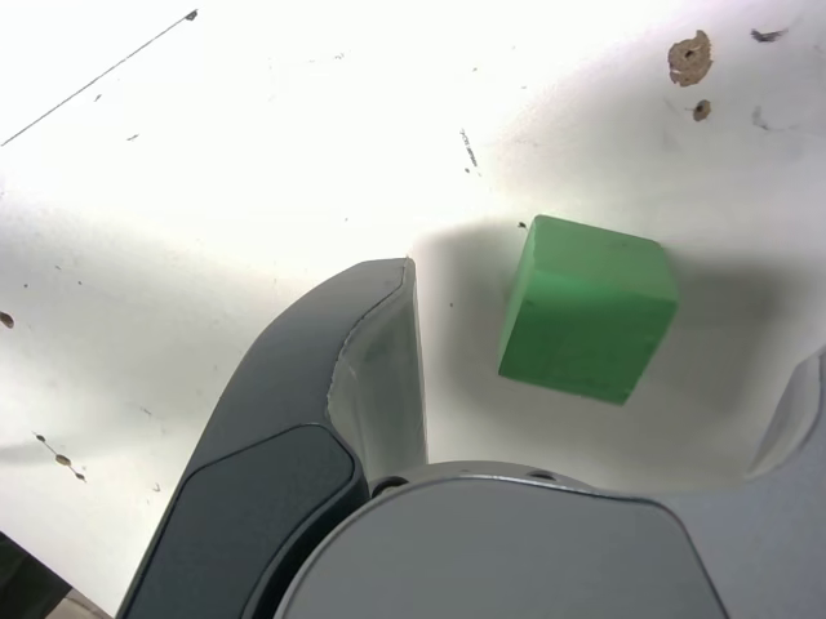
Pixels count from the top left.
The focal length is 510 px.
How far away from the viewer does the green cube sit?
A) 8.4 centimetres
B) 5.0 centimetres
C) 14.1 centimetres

C

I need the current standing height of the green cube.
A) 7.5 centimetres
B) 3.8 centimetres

B

